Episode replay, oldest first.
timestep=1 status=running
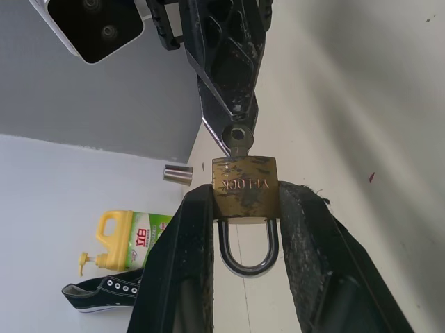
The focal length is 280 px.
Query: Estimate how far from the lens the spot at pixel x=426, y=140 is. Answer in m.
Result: About 0.135 metres
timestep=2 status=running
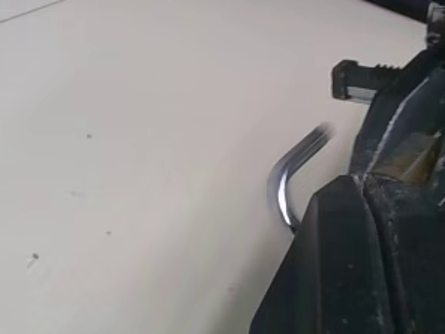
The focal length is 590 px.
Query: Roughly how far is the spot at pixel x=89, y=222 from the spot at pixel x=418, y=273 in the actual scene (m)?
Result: About 0.195 metres
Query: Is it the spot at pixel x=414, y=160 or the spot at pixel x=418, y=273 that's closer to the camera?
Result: The spot at pixel x=418, y=273
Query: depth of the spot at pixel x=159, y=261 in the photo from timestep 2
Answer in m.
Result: About 0.237 metres
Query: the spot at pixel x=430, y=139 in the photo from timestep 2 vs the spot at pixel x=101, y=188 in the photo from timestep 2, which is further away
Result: The spot at pixel x=101, y=188 in the photo from timestep 2
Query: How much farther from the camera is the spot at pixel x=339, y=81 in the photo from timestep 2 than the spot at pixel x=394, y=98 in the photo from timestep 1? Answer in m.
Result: 0.072 metres
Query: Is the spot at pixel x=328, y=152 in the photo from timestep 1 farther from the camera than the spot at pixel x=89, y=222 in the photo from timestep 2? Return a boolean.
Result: False
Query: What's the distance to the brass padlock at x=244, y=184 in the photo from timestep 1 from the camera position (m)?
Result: About 0.094 metres
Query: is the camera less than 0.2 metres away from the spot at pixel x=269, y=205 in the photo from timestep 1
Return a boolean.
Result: True
